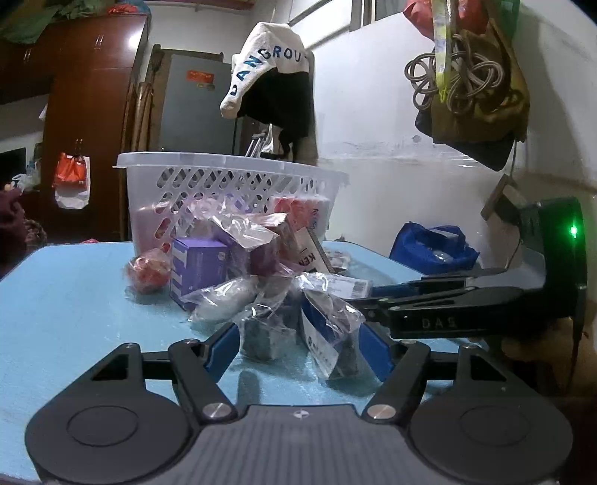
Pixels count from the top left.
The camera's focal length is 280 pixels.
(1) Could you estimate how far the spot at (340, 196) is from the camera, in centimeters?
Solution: Approx. 118.1 centimeters.
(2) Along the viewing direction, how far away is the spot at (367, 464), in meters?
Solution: Approx. 0.043 meters.
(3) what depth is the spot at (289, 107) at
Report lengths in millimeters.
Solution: Approx. 1242 millimeters.
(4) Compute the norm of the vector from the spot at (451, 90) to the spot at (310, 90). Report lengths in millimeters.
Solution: Approx. 1060 millimeters.
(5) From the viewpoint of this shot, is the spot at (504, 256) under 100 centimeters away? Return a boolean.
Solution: True
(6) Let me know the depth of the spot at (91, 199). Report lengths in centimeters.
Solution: Approx. 176.2 centimeters.
